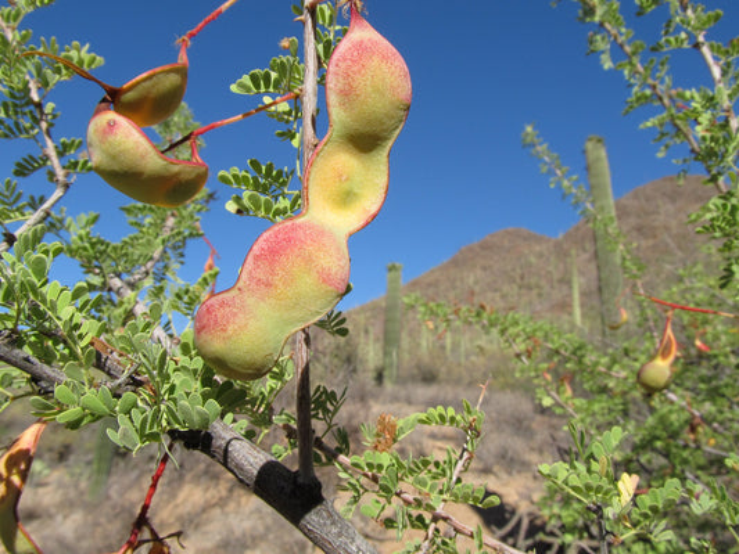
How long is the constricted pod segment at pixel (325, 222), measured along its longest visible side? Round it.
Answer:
around 3 in
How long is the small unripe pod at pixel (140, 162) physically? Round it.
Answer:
around 1 in
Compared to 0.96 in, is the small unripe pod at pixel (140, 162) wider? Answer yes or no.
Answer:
no
